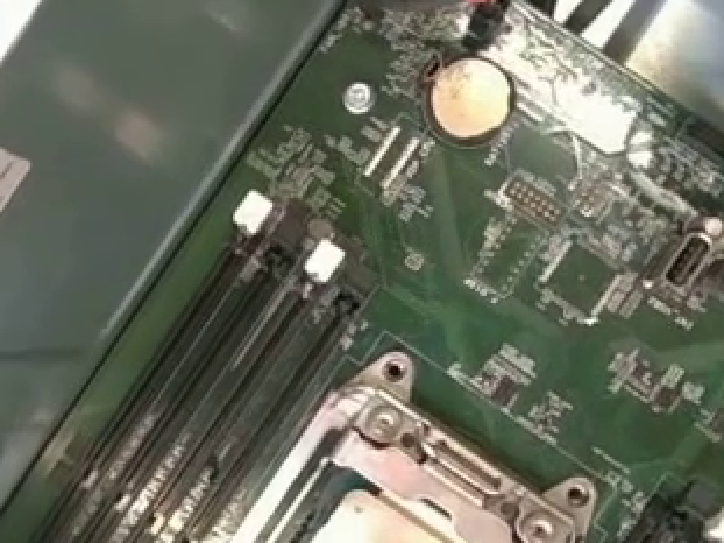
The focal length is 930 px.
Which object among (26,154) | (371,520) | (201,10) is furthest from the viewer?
(371,520)

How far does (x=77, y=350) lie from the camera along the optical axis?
0.703ft

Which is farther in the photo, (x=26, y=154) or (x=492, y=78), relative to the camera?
(x=492, y=78)

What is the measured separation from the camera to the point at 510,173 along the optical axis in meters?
0.238

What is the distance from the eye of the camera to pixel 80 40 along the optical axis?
0.126m

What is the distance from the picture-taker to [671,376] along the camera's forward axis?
0.769ft

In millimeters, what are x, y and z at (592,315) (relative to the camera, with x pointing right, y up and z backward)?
(58, -11, -235)

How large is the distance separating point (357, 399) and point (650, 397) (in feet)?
0.242

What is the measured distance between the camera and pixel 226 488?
230 millimetres

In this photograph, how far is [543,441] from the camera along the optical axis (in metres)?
0.233

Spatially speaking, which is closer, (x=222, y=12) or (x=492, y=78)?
(x=222, y=12)

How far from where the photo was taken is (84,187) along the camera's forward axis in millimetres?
161

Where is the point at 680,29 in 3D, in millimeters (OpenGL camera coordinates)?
(85, 64, -255)

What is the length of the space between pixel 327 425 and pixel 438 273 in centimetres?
4.7

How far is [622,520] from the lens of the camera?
0.232 meters

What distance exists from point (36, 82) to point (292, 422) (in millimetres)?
130

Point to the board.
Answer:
(634, 306)

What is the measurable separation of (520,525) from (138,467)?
3.81 inches
